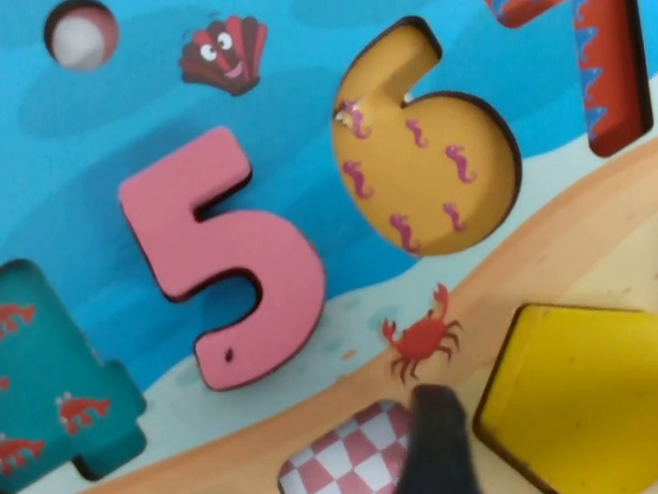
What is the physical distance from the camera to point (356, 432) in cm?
12.2

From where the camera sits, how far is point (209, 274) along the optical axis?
0.373 ft

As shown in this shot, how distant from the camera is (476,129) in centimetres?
12.5

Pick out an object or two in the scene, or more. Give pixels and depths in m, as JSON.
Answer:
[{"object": "yellow pentagon", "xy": [596, 404], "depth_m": 0.119}, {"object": "board", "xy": [186, 62], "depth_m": 0.122}]

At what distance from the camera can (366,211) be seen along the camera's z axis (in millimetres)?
124

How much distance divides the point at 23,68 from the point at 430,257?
0.244ft

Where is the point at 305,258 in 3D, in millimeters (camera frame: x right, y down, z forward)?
(-4, 2, 115)

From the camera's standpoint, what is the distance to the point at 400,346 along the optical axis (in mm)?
121

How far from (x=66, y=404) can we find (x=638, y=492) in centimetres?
9.5

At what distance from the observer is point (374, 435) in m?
0.122

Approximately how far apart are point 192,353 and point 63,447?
0.087ft

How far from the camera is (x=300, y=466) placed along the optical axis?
0.398 ft

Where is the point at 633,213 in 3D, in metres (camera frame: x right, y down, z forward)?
(0.052, -0.006, 0.124)

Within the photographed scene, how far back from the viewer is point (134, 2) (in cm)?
12.2

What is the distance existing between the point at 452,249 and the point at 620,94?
0.130 feet
